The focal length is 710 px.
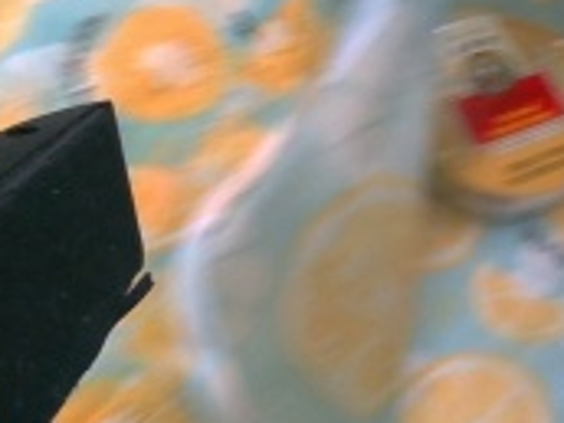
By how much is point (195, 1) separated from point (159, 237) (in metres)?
0.093

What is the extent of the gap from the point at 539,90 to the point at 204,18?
0.123m

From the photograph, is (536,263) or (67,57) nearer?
(536,263)

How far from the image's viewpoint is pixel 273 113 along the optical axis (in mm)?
249

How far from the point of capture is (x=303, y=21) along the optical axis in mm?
266

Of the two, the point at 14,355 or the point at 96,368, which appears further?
the point at 96,368

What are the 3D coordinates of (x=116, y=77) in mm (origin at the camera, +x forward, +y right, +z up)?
(257, -54, 46)

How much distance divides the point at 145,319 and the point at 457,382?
0.092 meters

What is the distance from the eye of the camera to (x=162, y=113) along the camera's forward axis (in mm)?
250

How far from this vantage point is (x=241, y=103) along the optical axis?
251 mm

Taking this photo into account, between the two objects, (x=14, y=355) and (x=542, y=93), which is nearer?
(x=14, y=355)

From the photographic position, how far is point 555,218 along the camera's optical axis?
0.226 meters

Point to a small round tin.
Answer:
[516,132]

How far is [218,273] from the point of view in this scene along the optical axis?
0.160 metres

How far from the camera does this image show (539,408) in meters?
0.201

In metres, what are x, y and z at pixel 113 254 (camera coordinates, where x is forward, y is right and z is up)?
(0.089, -0.019, -0.005)

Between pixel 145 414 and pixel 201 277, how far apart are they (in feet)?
0.211

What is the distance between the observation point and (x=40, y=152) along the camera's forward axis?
79 mm
